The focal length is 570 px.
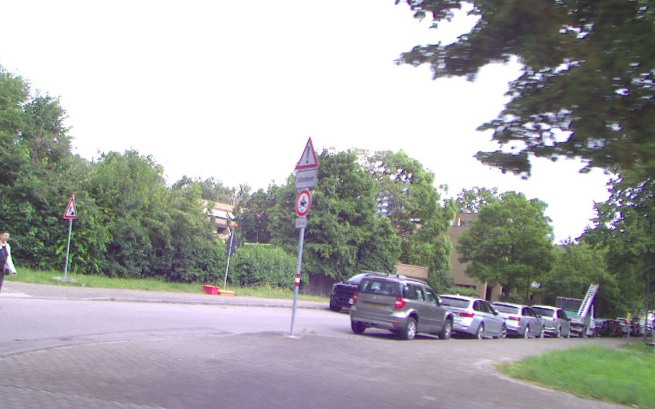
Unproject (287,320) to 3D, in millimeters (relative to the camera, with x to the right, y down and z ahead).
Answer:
(-1248, 3494, 17614)

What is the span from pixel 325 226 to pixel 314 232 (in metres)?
0.80

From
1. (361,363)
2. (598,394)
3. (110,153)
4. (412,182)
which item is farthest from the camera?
(412,182)

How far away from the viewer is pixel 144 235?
78.7 feet

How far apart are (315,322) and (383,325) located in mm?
3410

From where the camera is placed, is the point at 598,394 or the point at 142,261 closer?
the point at 598,394

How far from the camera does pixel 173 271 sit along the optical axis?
27.0m

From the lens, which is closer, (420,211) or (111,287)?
(111,287)

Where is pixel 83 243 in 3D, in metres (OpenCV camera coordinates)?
(-9.80, 1.45, 22.03)

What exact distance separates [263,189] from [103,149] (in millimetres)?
50106

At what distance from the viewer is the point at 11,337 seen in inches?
329

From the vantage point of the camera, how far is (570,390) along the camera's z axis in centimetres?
857

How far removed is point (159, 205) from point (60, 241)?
497 centimetres

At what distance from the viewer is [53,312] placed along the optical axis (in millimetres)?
12116

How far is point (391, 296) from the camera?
50.9 feet

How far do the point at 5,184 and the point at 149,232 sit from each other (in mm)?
6012

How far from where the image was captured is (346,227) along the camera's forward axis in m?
37.5

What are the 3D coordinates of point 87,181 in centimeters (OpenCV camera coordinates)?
(-953, -89, 2199)

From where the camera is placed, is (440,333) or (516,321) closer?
(440,333)

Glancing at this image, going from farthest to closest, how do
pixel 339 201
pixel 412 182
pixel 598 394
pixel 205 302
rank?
pixel 412 182 > pixel 339 201 > pixel 205 302 > pixel 598 394

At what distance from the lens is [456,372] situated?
9.28 meters

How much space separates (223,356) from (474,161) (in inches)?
201

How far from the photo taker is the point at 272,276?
32233mm
